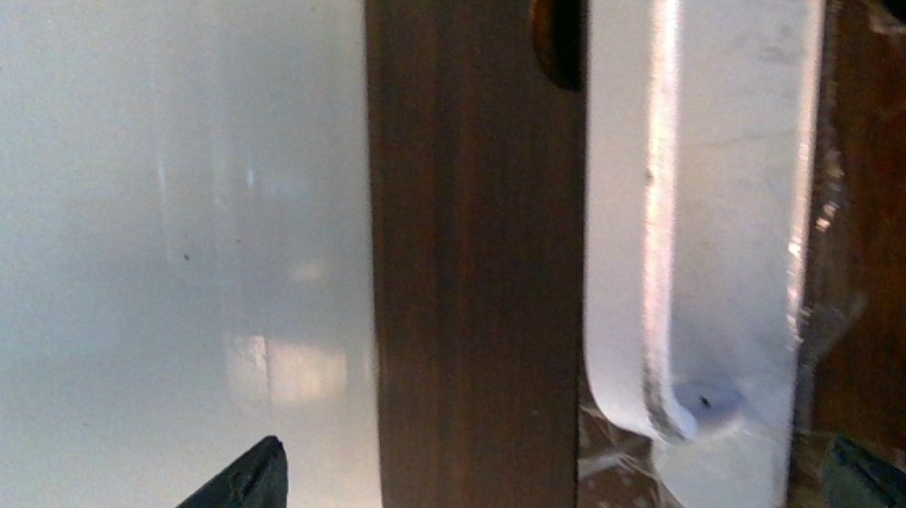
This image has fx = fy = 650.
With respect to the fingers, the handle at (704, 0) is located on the right.
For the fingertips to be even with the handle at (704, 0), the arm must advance 4.8 cm.
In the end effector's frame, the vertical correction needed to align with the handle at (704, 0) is 6.1 cm up.
